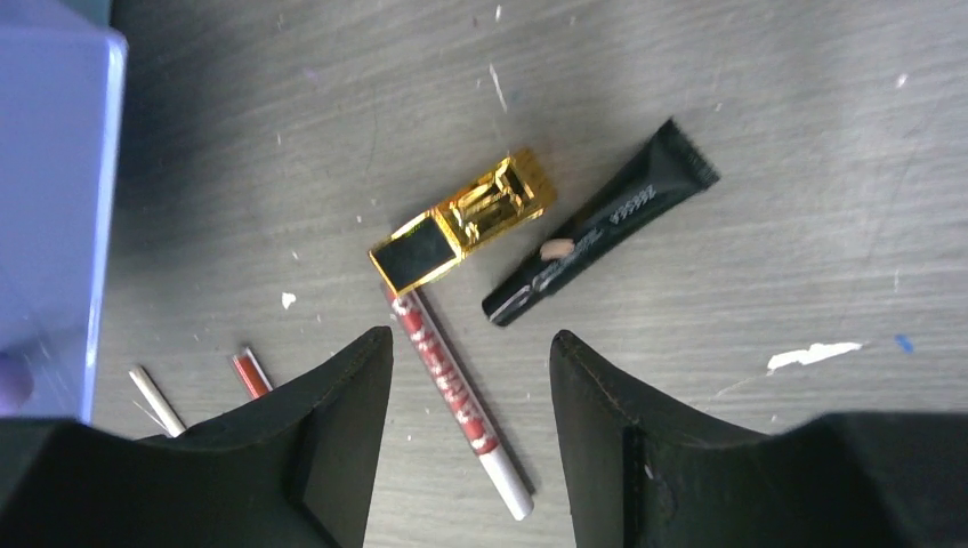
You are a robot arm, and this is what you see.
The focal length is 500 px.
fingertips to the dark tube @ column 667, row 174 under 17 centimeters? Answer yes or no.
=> yes
